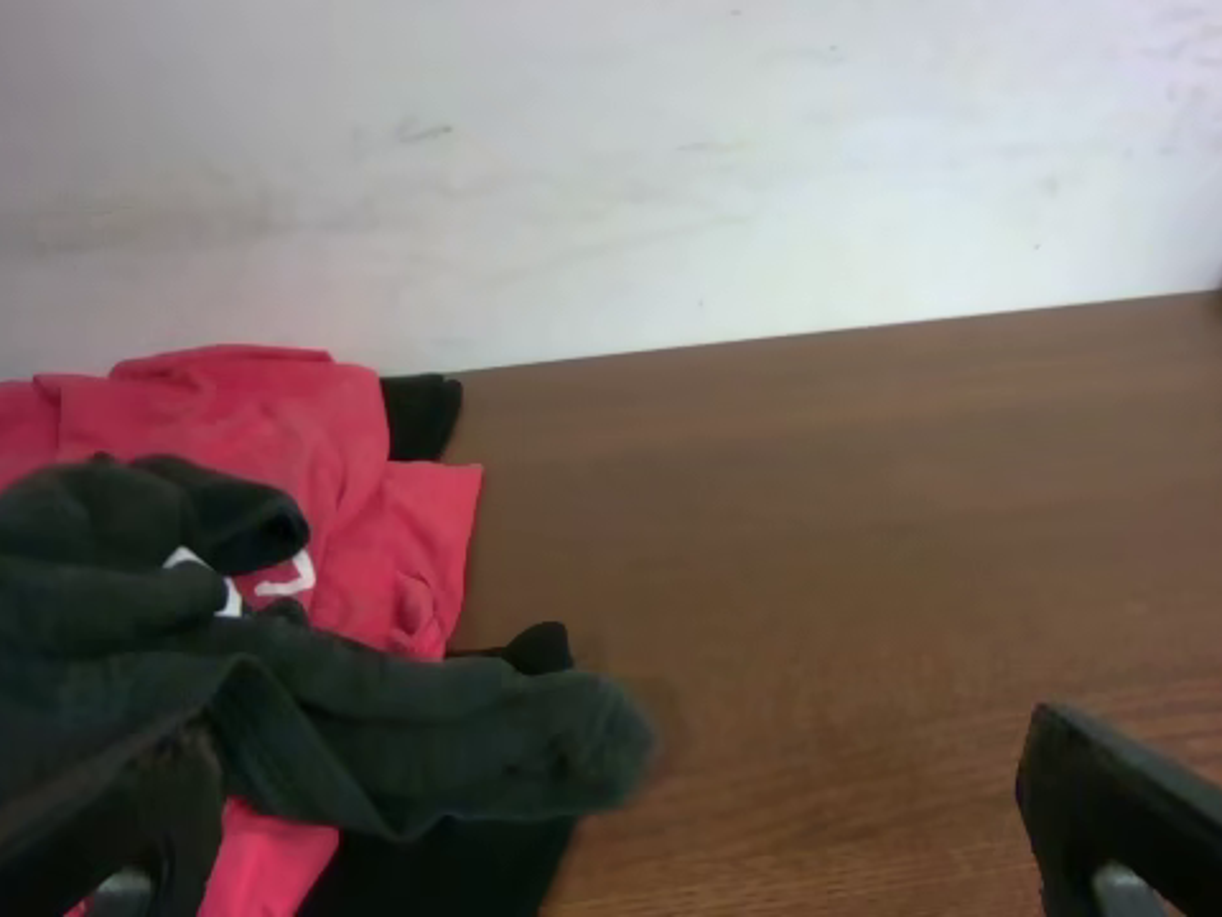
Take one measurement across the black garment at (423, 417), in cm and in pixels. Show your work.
Physical size: about 4.4 cm
Edges: (388, 417), (456, 417)
Size in the image = 456 - 388 = 68 px
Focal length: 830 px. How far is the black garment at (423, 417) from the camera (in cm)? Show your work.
Distance = focal length * physical size / size in the image = 830 * 4.4 / 68 = 53.7 cm
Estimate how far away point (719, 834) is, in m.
0.273
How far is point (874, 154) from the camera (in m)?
0.580
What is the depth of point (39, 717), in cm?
22.9
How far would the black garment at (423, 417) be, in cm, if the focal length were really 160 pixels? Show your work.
Distance = focal length * physical size / size in the image = 160 * 4.4 / 68 = 10.4 cm
